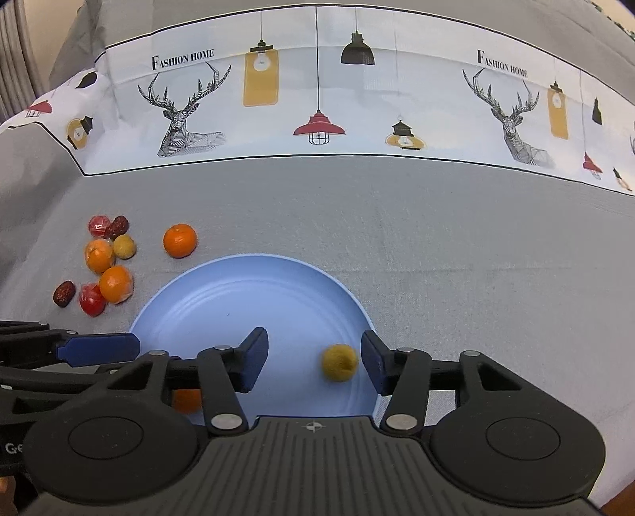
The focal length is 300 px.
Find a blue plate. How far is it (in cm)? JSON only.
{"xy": [217, 301], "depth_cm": 25.0}
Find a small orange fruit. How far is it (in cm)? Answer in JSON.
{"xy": [115, 282], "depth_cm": 24.0}
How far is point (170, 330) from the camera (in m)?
0.231
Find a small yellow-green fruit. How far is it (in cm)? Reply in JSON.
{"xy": [338, 359], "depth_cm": 20.3}
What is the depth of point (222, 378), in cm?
7.7
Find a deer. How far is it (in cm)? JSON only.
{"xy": [177, 142], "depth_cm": 44.0}
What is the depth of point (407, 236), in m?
0.304
